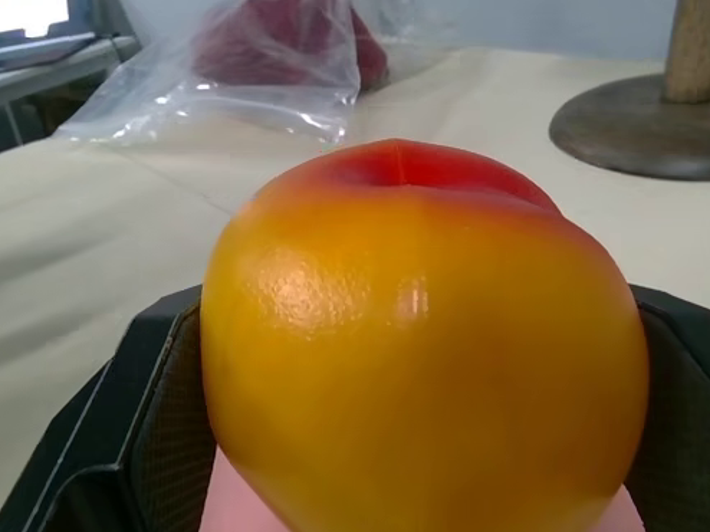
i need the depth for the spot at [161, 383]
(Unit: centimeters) About 6.7 cm.
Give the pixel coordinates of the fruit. [421, 381]
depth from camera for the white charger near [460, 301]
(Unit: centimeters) I don't see a white charger.
